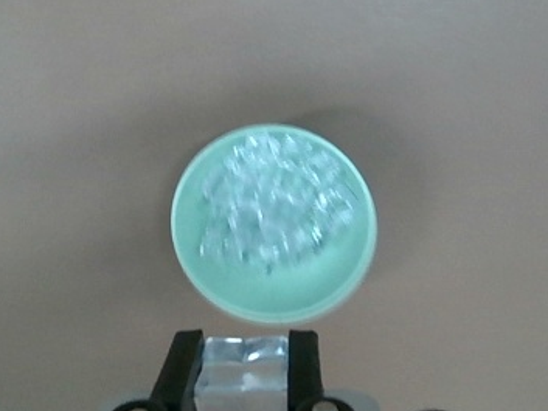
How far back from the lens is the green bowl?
418 mm
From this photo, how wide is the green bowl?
137 mm
